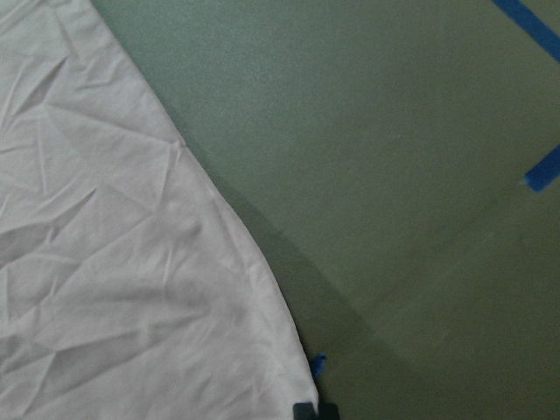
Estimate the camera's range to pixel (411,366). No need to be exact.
18 cm
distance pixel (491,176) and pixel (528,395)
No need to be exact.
10 cm
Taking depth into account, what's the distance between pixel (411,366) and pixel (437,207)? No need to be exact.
7 cm
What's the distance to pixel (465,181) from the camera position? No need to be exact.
19 cm
